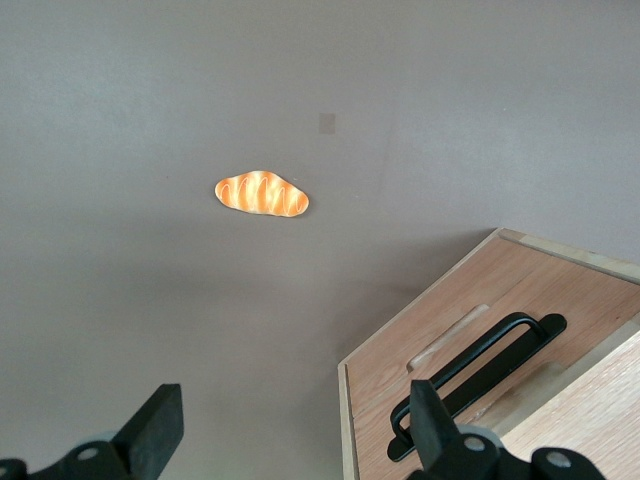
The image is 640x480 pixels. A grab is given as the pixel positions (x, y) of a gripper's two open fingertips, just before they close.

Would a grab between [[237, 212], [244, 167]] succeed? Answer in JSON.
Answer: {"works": true}

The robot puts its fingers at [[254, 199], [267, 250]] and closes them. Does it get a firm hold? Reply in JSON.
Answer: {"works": false, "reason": "finger_hits_object"}

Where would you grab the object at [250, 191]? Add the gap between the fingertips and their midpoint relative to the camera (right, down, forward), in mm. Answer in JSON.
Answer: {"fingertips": [[262, 219], [265, 165]], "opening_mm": 81, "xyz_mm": [-88, -79, 578]}

